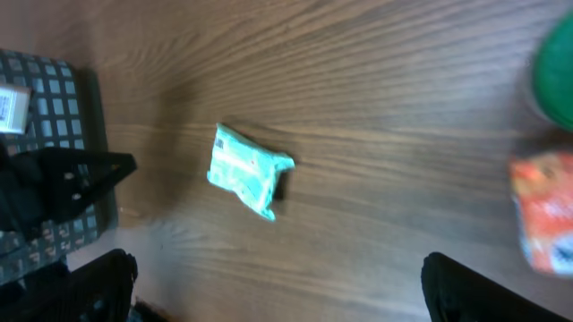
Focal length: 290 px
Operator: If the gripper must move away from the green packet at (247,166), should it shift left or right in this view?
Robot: Right.
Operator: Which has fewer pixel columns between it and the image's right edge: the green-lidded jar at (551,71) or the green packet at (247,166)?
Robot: The green-lidded jar.
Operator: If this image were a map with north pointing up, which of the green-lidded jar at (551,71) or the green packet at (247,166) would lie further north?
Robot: The green-lidded jar.
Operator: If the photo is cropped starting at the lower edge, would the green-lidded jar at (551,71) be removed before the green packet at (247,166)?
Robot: No.
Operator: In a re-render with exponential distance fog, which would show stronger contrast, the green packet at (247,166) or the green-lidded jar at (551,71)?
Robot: The green-lidded jar.
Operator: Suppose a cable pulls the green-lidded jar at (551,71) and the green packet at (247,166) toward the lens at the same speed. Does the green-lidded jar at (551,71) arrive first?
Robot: Yes.
